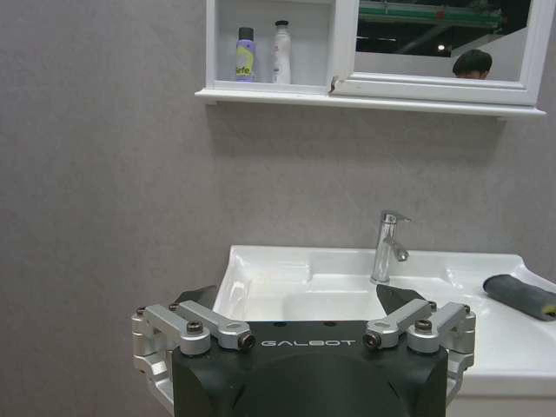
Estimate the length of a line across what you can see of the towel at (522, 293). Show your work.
Real size ≈ 6.8 cm
Edge pixels: (516, 310), (527, 283)
Apparent size = √((527 − 516)² + (310 − 283)²) = 29 px
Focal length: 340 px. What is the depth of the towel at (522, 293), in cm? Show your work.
Depth = focal length × real size ÷ apparent size = 340 × 6.8 ÷ 29 = 79.7 cm
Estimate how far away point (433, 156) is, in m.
0.906
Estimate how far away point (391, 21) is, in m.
0.763
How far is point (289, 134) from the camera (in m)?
0.880
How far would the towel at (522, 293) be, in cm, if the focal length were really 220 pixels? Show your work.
Depth = focal length × real size ÷ apparent size = 220 × 6.8 ÷ 29 = 51.6 cm
